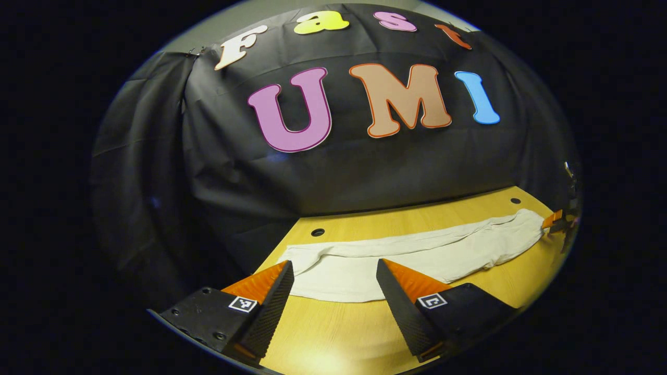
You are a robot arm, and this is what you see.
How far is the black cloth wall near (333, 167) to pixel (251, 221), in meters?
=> It's about 0.473 meters.
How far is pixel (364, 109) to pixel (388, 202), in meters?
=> It's about 0.384 meters.
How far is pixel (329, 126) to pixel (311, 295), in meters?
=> It's about 0.544 meters.
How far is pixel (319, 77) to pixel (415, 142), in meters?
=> It's about 0.400 meters.
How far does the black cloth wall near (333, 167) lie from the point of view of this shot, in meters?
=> Around 0.568 meters.
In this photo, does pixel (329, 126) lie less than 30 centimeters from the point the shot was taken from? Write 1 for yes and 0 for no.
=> 0
